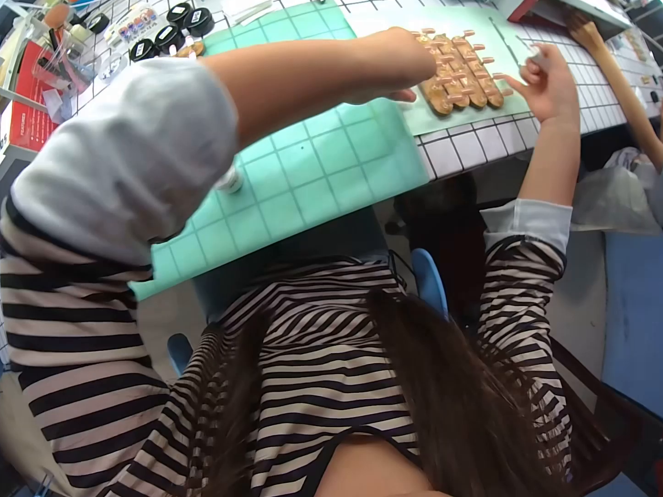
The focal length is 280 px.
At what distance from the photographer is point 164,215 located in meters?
0.132

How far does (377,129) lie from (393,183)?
0.212 ft

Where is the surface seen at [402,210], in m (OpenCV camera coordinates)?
(0.225, -0.120, 0.871)

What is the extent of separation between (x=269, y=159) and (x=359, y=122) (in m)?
0.107

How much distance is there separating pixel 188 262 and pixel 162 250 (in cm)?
3.8

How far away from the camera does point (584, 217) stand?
584 mm

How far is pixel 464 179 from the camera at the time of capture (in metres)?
0.802

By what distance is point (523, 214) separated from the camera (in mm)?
275

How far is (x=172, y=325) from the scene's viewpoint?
104.6 centimetres

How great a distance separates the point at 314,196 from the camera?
29.5cm

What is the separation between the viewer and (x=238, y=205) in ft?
0.957

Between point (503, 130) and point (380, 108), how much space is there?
0.564 feet

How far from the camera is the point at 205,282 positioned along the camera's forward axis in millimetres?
511

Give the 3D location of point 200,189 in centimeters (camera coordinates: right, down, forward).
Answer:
(-7.0, -3.2, 13.9)

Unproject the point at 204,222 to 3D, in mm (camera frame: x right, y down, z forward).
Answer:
(-140, -29, 290)

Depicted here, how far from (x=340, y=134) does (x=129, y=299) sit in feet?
0.842

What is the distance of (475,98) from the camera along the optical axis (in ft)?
0.939
